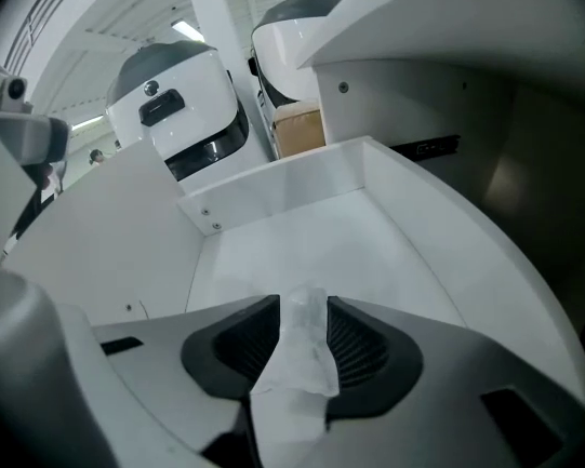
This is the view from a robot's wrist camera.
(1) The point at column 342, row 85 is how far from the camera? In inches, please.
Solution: ~6 in
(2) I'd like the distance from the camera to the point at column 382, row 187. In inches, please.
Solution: ~7 in
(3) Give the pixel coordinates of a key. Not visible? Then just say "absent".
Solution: absent
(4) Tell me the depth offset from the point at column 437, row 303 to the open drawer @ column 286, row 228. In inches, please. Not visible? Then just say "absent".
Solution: ~5 in
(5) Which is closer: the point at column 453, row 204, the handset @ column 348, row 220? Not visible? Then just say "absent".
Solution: absent
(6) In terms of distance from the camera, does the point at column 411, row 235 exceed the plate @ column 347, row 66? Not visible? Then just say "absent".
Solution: absent
